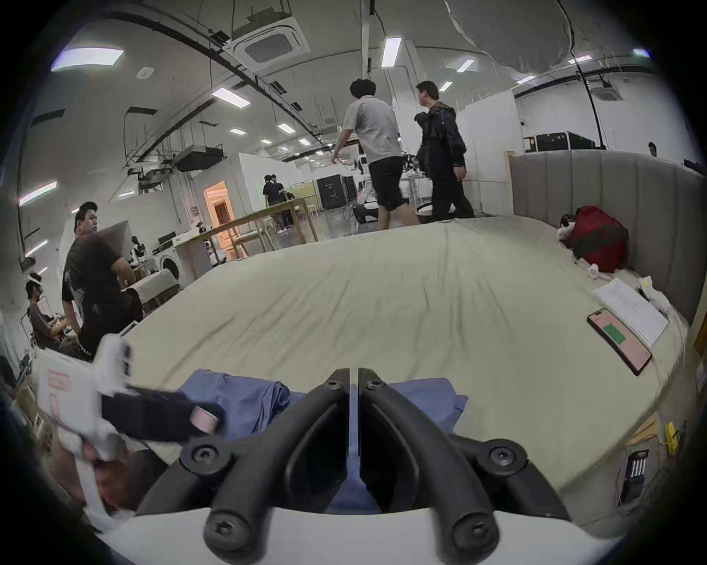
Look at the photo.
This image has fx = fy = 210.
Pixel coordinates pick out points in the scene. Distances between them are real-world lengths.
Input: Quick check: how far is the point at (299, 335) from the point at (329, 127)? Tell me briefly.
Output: About 9.019 meters, straight-line.
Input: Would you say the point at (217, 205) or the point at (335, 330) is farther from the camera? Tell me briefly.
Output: The point at (217, 205), I'd say.
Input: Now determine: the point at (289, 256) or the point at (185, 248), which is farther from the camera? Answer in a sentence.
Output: I'd go with the point at (185, 248).
